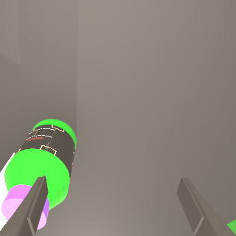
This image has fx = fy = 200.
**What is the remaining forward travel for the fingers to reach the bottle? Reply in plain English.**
It's 0.019 metres.

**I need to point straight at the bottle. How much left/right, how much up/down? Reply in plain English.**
You'd go 0.049 metres to the left and 0.005 metres up.

